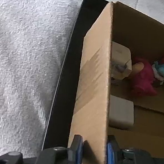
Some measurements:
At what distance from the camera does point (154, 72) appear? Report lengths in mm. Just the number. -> 286
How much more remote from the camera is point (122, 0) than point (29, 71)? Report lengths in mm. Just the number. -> 214
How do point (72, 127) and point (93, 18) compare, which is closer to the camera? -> point (72, 127)
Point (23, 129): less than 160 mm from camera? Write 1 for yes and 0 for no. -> 0
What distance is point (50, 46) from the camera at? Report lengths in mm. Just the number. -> 285
